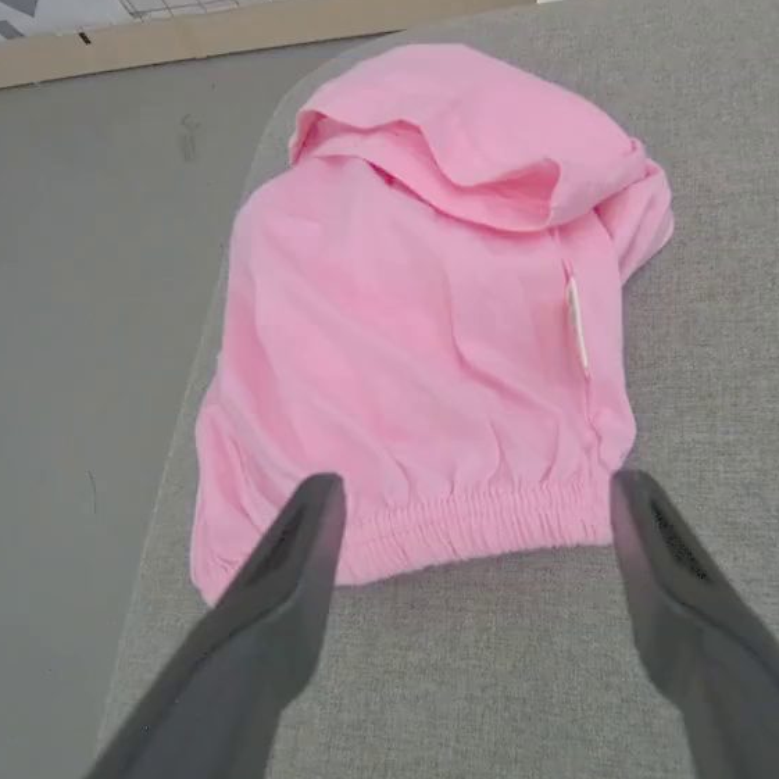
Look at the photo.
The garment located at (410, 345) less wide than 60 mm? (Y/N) N
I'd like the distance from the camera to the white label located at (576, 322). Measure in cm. Approximately 19.6 cm
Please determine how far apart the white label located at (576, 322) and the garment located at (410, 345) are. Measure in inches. Approximately 1.9 in
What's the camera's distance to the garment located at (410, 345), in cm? Approximately 20.0 cm
